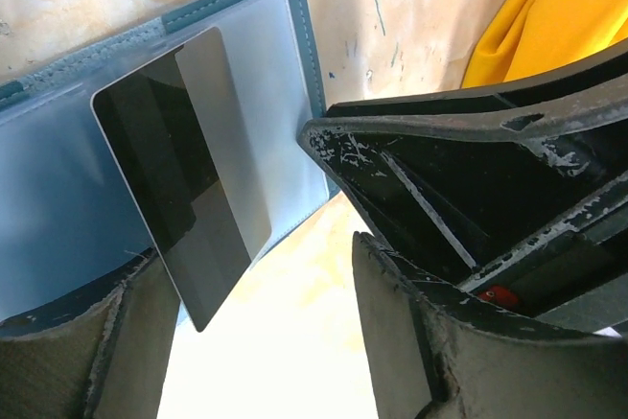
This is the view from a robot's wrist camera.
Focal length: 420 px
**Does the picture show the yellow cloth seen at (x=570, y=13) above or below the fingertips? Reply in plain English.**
In the picture, the yellow cloth seen at (x=570, y=13) is above the fingertips.

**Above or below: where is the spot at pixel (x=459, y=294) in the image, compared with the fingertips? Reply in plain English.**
In the image, the spot at pixel (x=459, y=294) is below the fingertips.

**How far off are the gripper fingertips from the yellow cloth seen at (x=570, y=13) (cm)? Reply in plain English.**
Straight-line range from the fingertips to the yellow cloth seen at (x=570, y=13): 19.9 cm.

